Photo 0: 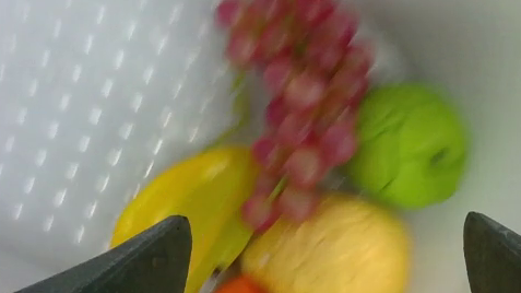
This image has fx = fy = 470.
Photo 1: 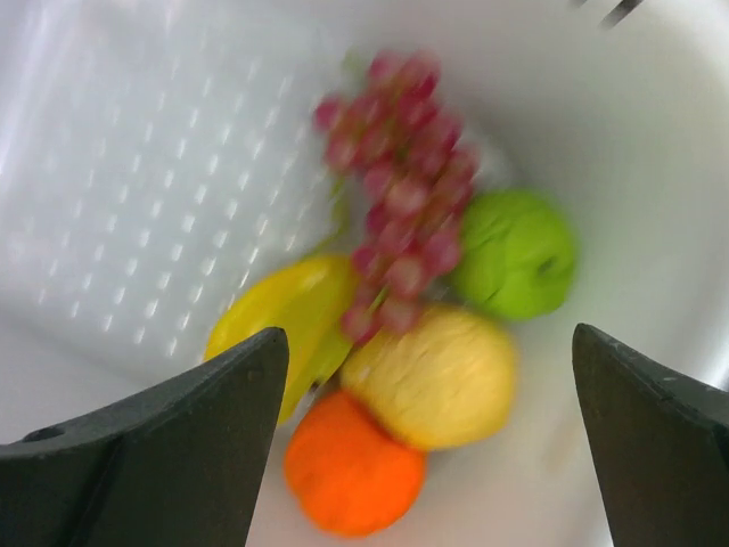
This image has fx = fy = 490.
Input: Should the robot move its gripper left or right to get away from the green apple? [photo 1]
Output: Left.
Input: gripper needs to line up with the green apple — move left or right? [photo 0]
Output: Right.
